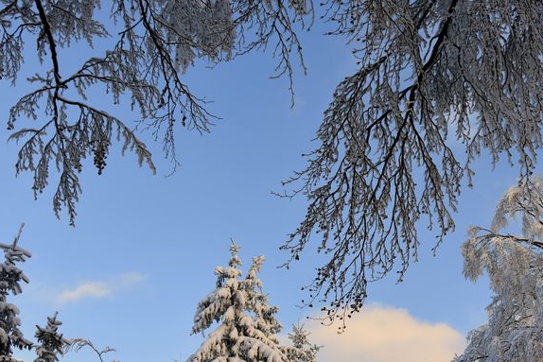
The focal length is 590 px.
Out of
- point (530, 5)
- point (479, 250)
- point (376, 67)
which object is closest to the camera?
point (530, 5)

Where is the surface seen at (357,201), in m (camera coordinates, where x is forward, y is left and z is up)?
(3.56, -0.52, -0.13)

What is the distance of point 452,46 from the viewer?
356 cm

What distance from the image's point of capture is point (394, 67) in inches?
140

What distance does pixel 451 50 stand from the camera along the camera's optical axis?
3605 mm

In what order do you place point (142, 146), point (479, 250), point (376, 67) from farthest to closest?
point (479, 250)
point (142, 146)
point (376, 67)

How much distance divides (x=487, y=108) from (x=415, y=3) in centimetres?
81

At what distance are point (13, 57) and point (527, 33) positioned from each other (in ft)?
12.4

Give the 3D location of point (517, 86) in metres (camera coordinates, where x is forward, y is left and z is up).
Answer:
(3.36, -1.45, 0.56)

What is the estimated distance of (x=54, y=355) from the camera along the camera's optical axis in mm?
13884

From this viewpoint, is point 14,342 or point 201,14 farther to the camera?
point 14,342

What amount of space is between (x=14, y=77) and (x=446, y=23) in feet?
11.1

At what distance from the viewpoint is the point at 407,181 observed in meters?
3.66

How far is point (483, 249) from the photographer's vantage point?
40.2 ft

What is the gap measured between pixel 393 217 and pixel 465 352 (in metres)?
9.89

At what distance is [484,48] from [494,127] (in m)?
0.43

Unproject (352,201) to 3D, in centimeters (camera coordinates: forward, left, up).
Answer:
(355, -49, -13)

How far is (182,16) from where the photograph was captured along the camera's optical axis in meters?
4.63

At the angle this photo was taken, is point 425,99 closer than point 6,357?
Yes

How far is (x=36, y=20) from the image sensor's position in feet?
15.4

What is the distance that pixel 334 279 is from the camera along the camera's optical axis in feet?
11.6

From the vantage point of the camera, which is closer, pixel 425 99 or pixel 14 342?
pixel 425 99

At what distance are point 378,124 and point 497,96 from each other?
81 centimetres
